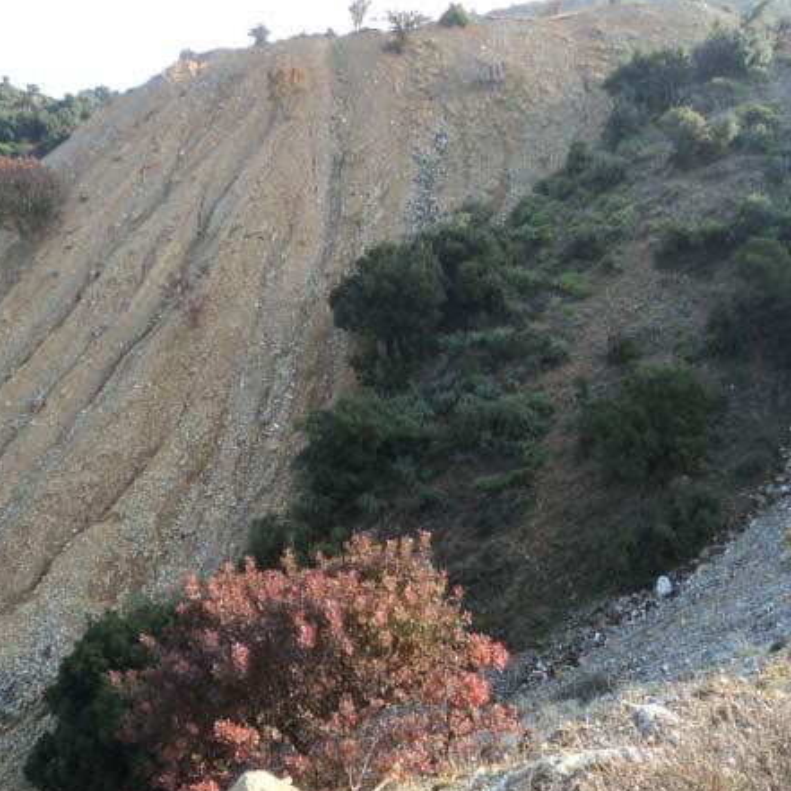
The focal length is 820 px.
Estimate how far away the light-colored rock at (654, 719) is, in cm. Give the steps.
Edges: (631, 720), (678, 720)
Real size ≈ 36.1 cm
Apparent size = 678 - 631 = 47 px
Depth = focal length * real size / apparent size = 820 * 36.1 / 47 = 629.8 cm
